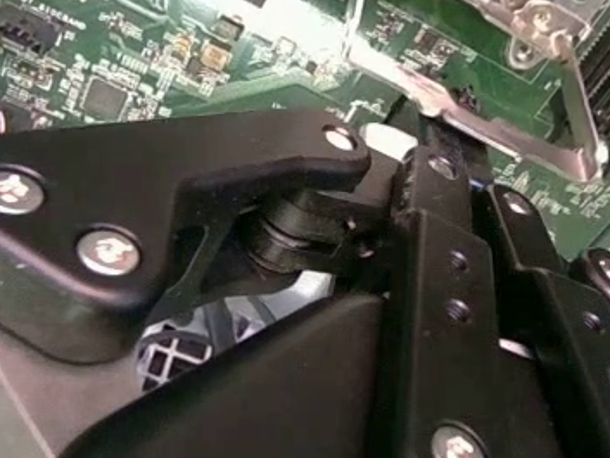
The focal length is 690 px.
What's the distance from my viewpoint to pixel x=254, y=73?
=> 7.9 in
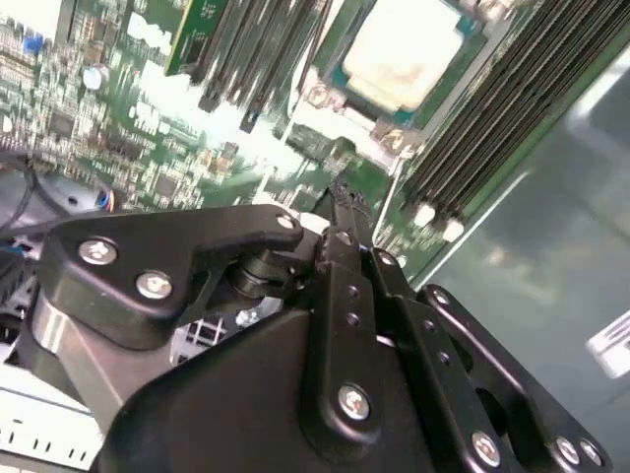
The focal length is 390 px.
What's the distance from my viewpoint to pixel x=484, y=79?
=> 7.4 in
